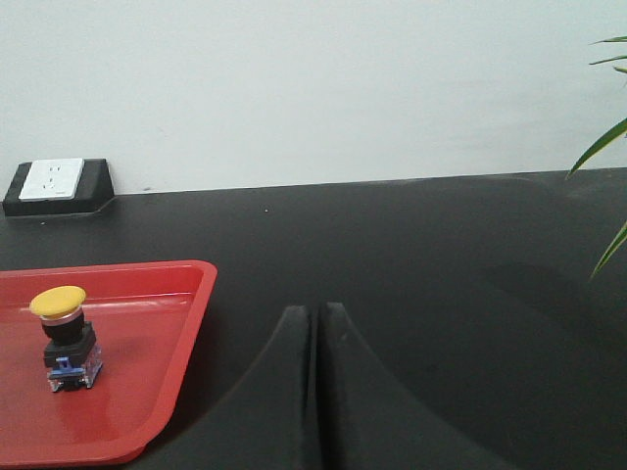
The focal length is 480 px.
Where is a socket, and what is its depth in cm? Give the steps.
Position in the image: (51, 178)
Edge pixels: (25, 181), (79, 178)
Span in the image = √((79 − 25)² + (181 − 178)²) = 54 px
Real span ≈ 9.0 cm
Depth = focal length × real span ÷ span in the image = 480 × 9.0 ÷ 54 = 80.0 cm
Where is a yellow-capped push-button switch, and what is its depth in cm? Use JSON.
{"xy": [55, 303], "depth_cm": 37.0}
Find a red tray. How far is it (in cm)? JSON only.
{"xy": [144, 307], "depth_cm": 50.3}
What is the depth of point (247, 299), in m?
0.511
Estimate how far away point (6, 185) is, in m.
0.872
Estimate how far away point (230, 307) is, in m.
0.496
